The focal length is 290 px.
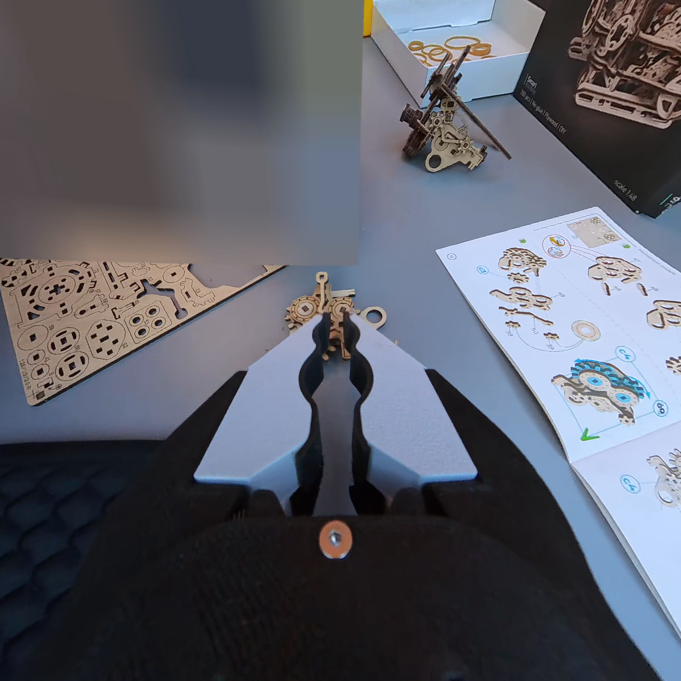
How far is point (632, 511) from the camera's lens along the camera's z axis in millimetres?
133

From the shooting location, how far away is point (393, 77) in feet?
1.082

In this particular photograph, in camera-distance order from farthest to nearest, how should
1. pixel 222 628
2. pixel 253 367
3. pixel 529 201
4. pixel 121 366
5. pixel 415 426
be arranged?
pixel 529 201, pixel 121 366, pixel 253 367, pixel 415 426, pixel 222 628

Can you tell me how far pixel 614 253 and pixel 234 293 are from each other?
0.271 m

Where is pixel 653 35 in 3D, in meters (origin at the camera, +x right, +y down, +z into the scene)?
(0.205, -0.200, 0.187)

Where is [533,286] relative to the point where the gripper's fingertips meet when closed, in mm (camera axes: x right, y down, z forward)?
(132, -23, 40)

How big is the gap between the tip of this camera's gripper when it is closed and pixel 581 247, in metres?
0.194

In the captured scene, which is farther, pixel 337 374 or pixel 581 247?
pixel 581 247

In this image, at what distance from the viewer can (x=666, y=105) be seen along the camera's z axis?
189 millimetres

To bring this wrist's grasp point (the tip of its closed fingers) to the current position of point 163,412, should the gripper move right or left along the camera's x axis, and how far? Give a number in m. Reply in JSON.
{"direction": "left", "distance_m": 0.100}

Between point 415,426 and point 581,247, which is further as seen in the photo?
point 581,247

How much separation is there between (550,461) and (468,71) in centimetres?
35.0

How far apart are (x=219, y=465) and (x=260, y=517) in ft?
0.057

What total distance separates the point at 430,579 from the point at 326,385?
0.126m

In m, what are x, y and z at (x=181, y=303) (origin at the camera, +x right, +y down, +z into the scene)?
(-0.108, -0.025, 0.194)

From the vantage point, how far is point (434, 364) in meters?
0.172

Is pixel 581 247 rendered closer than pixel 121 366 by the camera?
No

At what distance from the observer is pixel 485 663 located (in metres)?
0.038

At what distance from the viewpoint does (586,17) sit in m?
0.221

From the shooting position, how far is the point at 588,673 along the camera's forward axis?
0.037 m

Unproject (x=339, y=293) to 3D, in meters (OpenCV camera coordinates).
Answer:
(0.000, -0.030, 0.187)

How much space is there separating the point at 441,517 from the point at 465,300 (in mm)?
162

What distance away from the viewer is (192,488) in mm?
62

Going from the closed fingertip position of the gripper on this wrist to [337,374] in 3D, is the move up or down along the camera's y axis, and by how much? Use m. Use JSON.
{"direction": "down", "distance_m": 0.034}

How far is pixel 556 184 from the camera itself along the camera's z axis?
0.240 meters

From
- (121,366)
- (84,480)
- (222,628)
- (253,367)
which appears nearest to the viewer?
(222,628)

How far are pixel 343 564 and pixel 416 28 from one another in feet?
1.862
